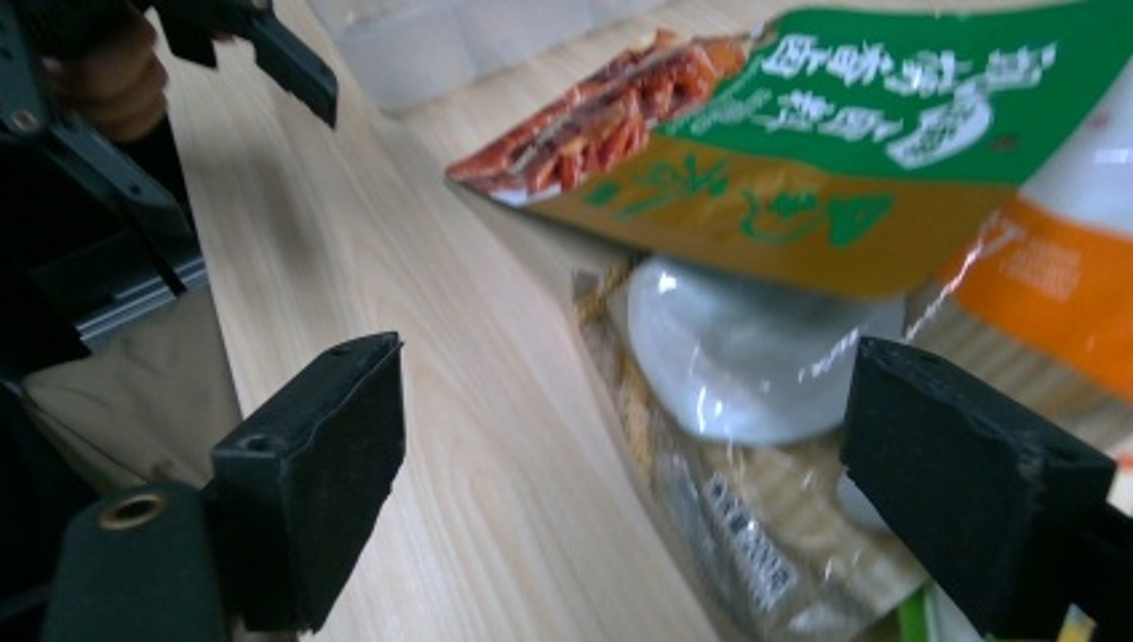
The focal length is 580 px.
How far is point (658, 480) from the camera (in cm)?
18.2
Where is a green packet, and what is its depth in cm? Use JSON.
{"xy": [800, 153], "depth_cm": 19.7}
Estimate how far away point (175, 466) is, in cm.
32.9
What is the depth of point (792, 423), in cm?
15.9
